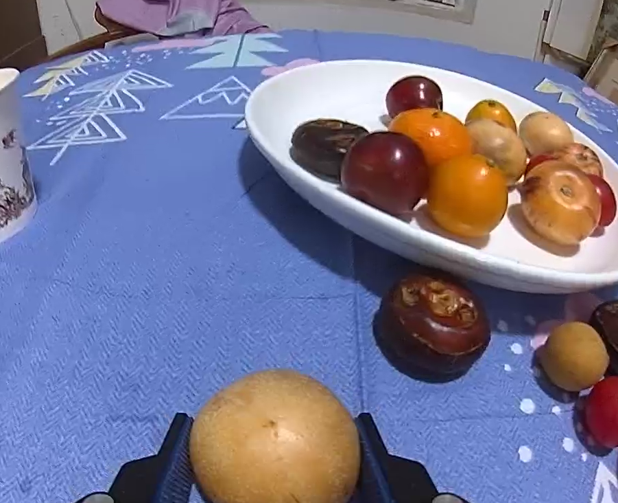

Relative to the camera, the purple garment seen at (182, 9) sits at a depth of 87 cm.
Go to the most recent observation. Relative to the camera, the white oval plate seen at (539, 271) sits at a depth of 14 cm.
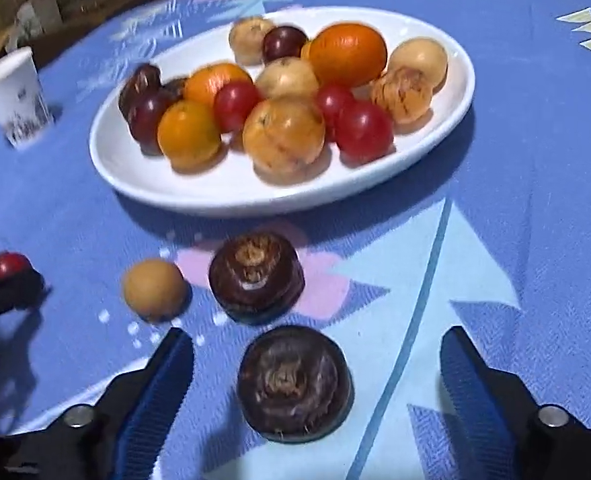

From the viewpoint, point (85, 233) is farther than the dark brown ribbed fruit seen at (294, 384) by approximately 10 cm.
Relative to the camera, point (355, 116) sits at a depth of 20 cm.
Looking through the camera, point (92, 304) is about 20 cm away.
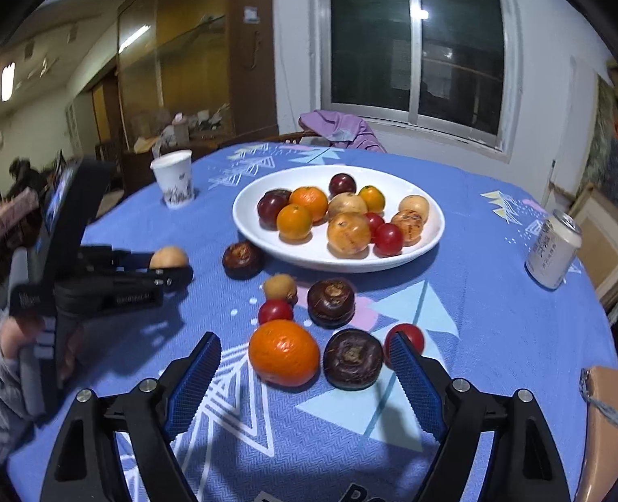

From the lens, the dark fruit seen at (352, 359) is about 15 cm away.
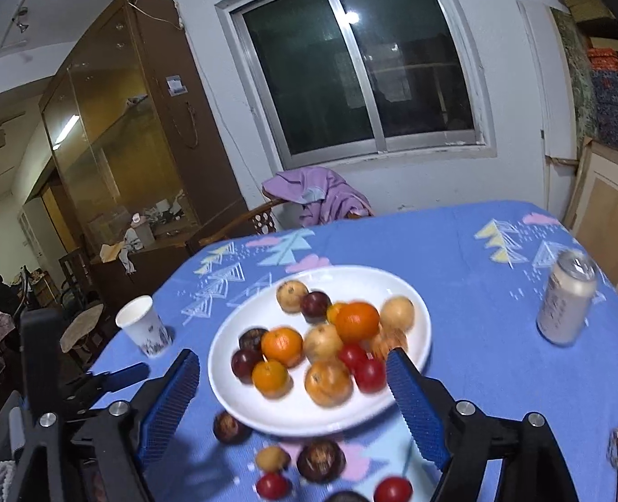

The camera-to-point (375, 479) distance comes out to 16 cm.
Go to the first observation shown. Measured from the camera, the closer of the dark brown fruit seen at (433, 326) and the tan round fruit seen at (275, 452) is the tan round fruit.
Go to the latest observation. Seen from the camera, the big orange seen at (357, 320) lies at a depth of 26 cm.
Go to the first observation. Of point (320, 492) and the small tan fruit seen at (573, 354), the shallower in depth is point (320, 492).
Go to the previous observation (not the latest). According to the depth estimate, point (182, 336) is 18 cm from the camera.
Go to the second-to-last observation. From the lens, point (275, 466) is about 11 cm away.
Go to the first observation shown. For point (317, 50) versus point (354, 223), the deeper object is point (317, 50).
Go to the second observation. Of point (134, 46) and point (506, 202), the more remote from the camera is point (134, 46).
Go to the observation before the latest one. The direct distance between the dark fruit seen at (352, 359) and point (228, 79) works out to 128 cm.
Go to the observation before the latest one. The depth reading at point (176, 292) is 22 cm.
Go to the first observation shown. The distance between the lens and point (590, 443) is 13 cm.
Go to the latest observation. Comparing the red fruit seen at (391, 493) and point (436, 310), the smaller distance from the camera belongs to the red fruit seen at (391, 493).
